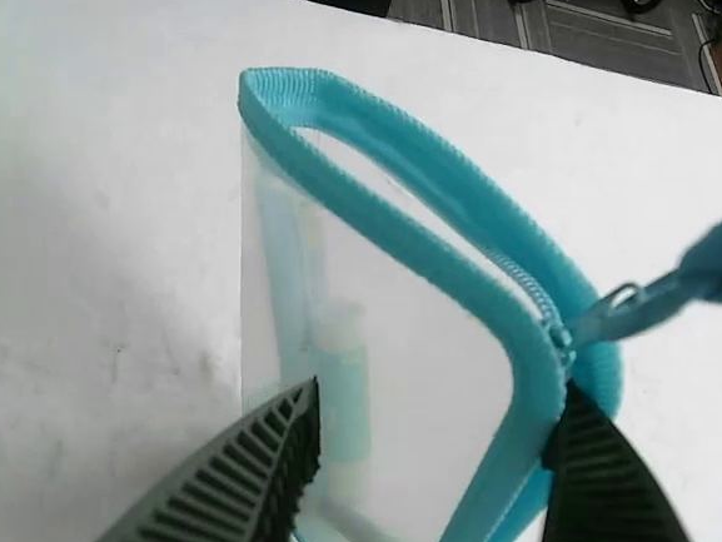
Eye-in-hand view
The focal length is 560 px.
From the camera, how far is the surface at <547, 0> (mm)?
1679 mm.
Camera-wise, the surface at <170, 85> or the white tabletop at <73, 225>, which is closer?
The white tabletop at <73, 225>.
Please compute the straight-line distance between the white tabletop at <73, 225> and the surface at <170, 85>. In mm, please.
115 mm.
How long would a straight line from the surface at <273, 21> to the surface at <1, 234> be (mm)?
232 mm.
